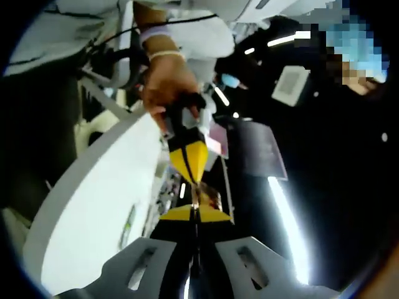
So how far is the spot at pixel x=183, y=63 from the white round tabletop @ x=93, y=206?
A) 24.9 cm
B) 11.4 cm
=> A
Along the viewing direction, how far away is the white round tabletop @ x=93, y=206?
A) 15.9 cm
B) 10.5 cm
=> B
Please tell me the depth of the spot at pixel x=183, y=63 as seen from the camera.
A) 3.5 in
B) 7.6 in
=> B
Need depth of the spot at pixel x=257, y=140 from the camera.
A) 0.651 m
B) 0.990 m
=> B
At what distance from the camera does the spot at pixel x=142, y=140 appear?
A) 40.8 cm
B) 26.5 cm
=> B
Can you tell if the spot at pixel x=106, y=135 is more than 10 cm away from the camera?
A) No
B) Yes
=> B
